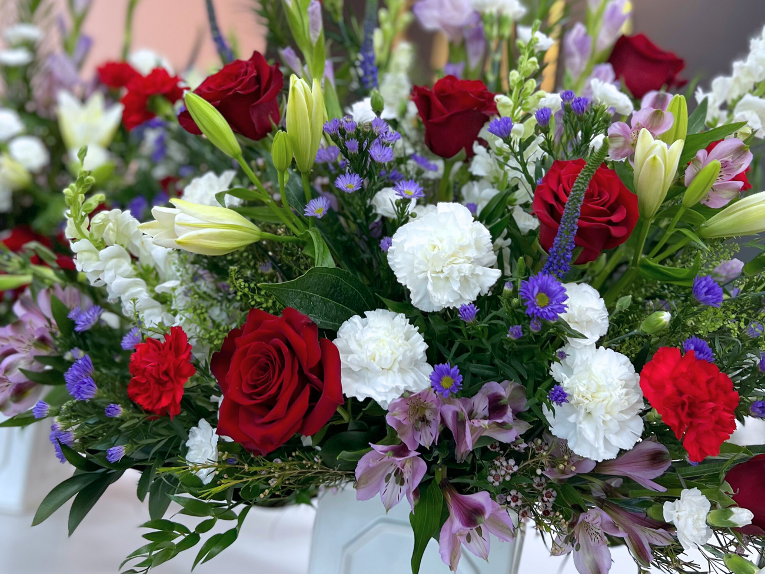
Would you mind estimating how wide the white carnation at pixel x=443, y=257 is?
0.073 m.
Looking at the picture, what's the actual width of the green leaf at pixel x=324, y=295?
0.042 m.
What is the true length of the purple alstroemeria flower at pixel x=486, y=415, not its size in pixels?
0.055 m.
